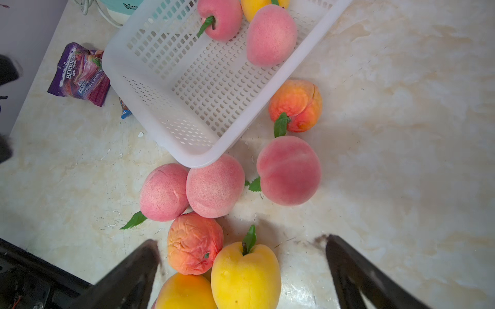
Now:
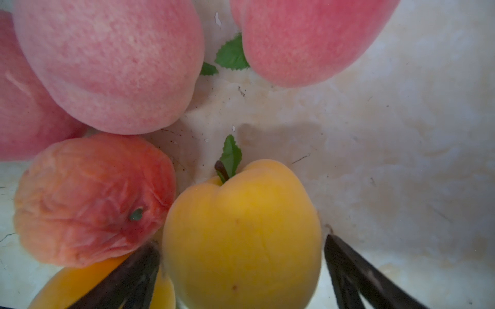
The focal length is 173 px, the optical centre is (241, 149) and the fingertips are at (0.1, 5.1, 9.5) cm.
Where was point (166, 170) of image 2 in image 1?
[220, 235]
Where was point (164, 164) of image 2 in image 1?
[220, 232]
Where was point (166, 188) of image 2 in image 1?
[219, 244]
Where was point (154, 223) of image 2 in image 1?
[212, 261]
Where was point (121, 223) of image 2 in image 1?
[201, 258]
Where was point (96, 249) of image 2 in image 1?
[192, 267]
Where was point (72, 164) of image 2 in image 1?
[190, 230]
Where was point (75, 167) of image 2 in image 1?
[191, 231]
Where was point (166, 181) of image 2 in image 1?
[220, 240]
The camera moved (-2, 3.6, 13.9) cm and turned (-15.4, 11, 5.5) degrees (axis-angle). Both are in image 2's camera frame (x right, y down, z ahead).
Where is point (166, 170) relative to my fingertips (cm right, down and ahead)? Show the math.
Match in image 1: (220, 235)
Lens distortion: small
Corrected for the turn = (220, 235) rotated by (15.4, -11, -5.5) degrees = (194, 188)
Shift in x = 194 − 166 = 28 px
Pixels from centre = 194 − 241 = -47 px
Depth = (focal length × move right − pixels from centre × move ahead) / shift = (173 × (-2) − (-47) × 13.9) / 28 = (-346 − (-653.3)) / 28 = 307.3 / 28 = 11.0 cm
Right of the camera = (x − centre x) × depth / focal length = (166 − 241) × 11.0 / 173 = -4.8 cm
Down from the camera = (y − centre y) × depth / focal length = (170 − 149) × 11.0 / 173 = 1.3 cm
From the fingertips = (right, down, depth) − fingertips = (-4.8, 1.3, 11.0) − (0.1, 5.1, 9.5) = (-4.9, -3.8, 1.5) cm
Between the fingers? no
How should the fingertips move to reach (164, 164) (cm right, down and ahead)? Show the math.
Match in image 1: (220, 232)
Lens distortion: small
Corrected for the turn = (220, 232) rotated by (15.4, -11, -5.5) degrees = (194, 185)
Shift in x = 194 − 164 = 30 px
Pixels from centre = 194 − 241 = -47 px
Depth = (focal length × move right − pixels from centre × move ahead) / shift = (173 × (-2) − (-47) × 13.9) / 30 = (-346 − (-653.3)) / 30 = 307.3 / 30 = 10.2 cm
Right of the camera = (x − centre x) × depth / focal length = (164 − 241) × 10.2 / 173 = -4.5 cm
Down from the camera = (y − centre y) × depth / focal length = (164 − 149) × 10.2 / 173 = 0.9 cm
From the fingertips = (right, down, depth) − fingertips = (-4.5, 0.9, 10.2) − (0.1, 5.1, 9.5) = (-4.6, -4.2, 0.7) cm
Between the fingers? no
